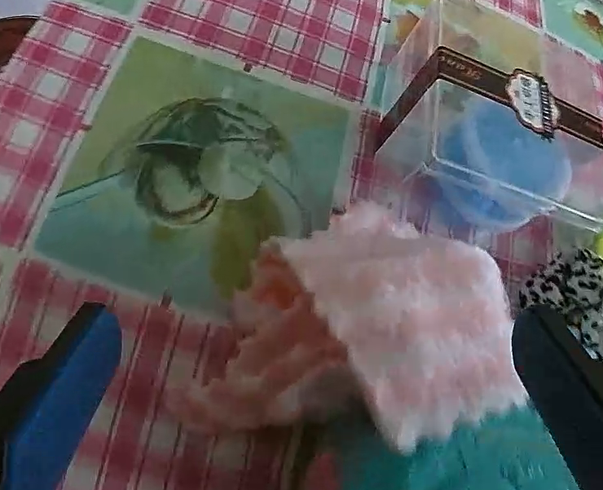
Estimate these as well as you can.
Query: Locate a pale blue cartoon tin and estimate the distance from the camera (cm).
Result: This image doesn't seem to have a pale blue cartoon tin in it.
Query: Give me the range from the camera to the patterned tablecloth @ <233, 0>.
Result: 23.8 centimetres
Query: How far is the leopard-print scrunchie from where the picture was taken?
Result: 19.7 centimetres
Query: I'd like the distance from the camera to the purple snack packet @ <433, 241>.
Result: I'd need a view that shows the purple snack packet, and this one doesn't.
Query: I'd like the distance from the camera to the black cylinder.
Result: I can't see the black cylinder here.
